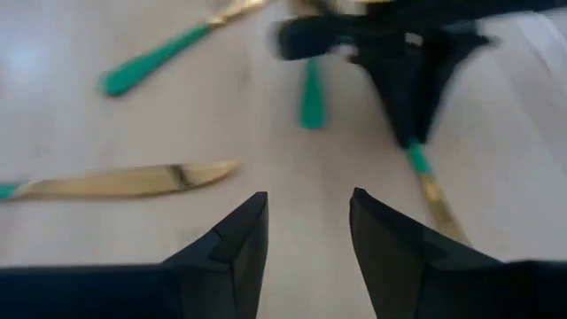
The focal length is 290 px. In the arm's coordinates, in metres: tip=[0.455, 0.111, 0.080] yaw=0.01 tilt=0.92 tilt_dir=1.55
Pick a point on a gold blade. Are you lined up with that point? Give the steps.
Gold blade: pixel (440, 211)
Going straight down, the gripper lands at: (296, 257)
Gap right in the picture ≈ 0.098 m
Gap up in the picture ≈ 0.031 m
Picture right, in the arm's axes = (cos(yaw), sin(yaw)) = (cos(0.01), sin(0.01)) = (1.000, 0.010)
Picture up, in the arm's axes = (-sin(yaw), cos(yaw)) = (-0.010, 1.000)
Move = gap right × picture right + gap up × picture up = 0.098 × (1.000, 0.010) + 0.031 × (-0.010, 1.000) = (0.098, 0.032) m
Goal = tip + move = (0.455, 0.111) + (0.098, 0.032) = (0.553, 0.143) m
Length of the move = √(0.098² + 0.032²) = 0.103 m
Lined up (within 0.02 m)? 0.103 ≥ 0.02, so no
